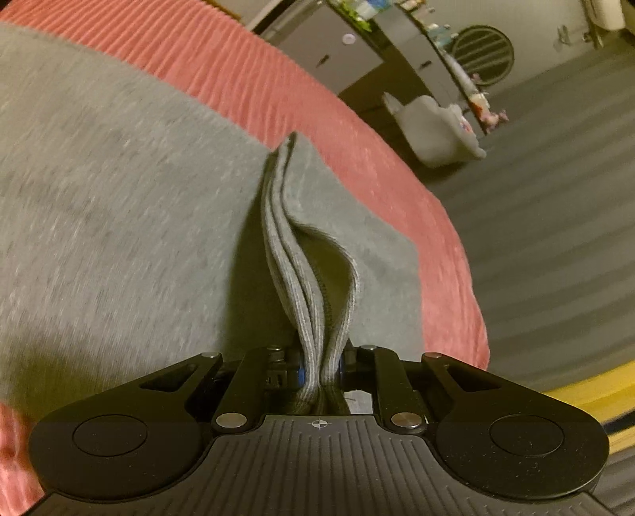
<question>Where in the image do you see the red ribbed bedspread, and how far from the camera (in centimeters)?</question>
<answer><246, 79>, 31.3 cm</answer>
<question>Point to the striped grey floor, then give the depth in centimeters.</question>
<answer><556, 222>, 106.5 cm</answer>
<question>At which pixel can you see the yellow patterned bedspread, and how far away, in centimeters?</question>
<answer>Not in the image.</answer>
